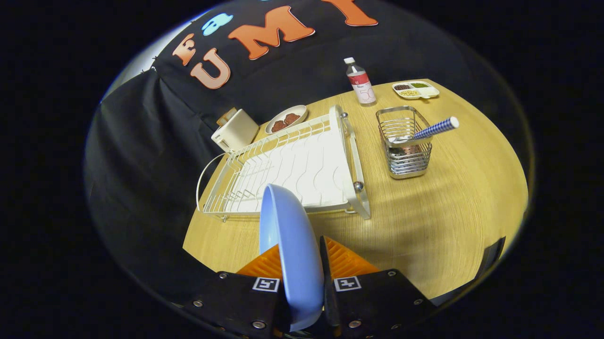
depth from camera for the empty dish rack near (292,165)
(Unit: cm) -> About 39.6 centimetres.
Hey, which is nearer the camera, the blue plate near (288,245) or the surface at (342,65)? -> The blue plate near (288,245).
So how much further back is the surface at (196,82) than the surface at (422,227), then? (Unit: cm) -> About 41.4 centimetres.
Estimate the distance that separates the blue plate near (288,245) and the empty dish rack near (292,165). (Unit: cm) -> About 32.0 centimetres.
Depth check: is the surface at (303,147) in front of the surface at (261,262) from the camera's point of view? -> No.
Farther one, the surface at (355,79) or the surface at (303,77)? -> The surface at (303,77).
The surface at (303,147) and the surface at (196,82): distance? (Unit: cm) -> About 87.3 centimetres.
